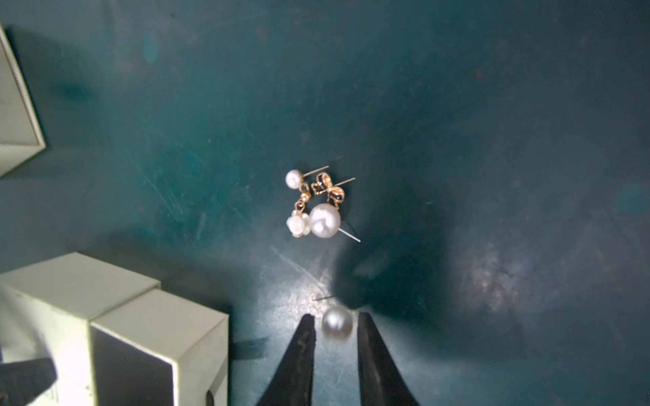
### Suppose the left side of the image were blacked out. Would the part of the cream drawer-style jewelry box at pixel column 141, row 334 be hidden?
yes

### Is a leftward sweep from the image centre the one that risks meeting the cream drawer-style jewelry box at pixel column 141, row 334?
yes

